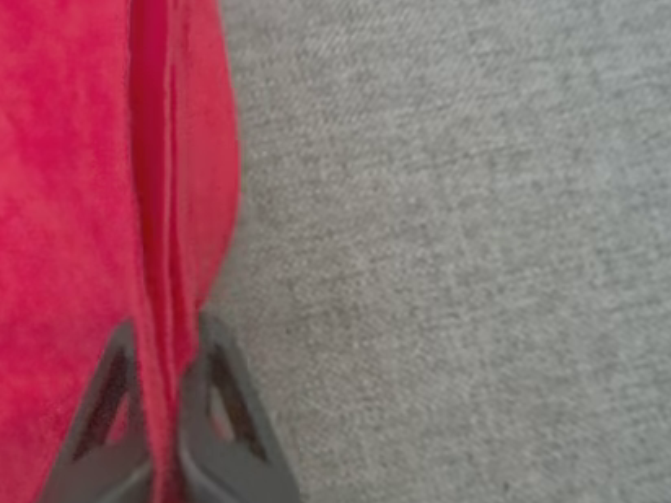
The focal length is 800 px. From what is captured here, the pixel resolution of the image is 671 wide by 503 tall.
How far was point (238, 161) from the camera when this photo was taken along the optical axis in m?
0.114

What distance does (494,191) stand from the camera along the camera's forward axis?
118mm

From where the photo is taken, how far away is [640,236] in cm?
11.9

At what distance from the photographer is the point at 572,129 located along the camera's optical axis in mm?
121

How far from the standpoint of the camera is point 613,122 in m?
0.122

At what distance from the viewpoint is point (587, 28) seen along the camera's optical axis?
12.5 centimetres

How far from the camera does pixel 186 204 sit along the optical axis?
110 millimetres

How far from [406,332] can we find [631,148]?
41 mm

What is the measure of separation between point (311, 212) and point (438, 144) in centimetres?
2.1

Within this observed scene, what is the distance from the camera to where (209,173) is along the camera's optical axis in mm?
113

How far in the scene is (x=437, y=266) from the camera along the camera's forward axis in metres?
0.115

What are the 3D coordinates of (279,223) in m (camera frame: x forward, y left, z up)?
(0.114, 0.008, 0.004)

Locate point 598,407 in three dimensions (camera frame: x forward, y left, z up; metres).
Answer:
(0.113, -0.035, -0.021)

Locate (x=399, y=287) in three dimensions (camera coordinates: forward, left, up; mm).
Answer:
(114, -9, -5)

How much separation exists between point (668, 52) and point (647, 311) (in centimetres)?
3.8

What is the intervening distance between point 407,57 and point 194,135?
0.033 metres

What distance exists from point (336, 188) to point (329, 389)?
0.094 feet

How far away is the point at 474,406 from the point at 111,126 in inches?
2.53
